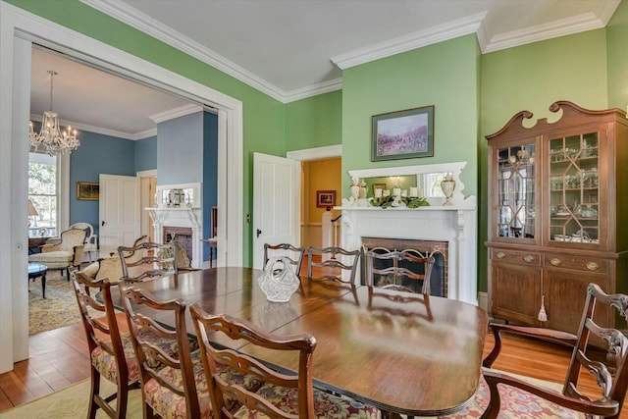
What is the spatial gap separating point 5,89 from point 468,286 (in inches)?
163

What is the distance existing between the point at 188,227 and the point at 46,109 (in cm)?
347

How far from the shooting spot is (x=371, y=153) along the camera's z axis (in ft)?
11.8

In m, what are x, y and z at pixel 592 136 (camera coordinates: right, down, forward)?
(2.27, -0.59, 2.47)

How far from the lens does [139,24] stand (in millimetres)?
2842

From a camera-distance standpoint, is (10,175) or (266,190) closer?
(10,175)

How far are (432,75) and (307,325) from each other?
9.83 feet

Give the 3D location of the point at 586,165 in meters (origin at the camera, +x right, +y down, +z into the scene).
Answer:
(2.27, -0.37, 2.52)

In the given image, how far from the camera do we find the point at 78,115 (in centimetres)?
611

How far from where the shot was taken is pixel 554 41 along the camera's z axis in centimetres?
309

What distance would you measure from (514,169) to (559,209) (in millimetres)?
510

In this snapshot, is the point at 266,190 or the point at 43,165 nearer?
the point at 266,190

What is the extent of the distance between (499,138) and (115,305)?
3.37 meters

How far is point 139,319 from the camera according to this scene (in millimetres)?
1181

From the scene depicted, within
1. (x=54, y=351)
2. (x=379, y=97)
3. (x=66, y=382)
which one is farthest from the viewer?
(x=379, y=97)

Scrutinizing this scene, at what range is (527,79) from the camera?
10.5 feet

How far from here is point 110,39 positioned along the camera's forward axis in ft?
8.74

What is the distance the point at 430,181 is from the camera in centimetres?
323

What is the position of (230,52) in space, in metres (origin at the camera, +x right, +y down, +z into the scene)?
(-0.98, -1.83, 3.54)

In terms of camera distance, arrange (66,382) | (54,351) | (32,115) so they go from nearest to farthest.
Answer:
(66,382)
(54,351)
(32,115)

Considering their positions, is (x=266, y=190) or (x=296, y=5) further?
(x=266, y=190)

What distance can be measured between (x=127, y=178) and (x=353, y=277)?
738cm

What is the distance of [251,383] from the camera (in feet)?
4.32
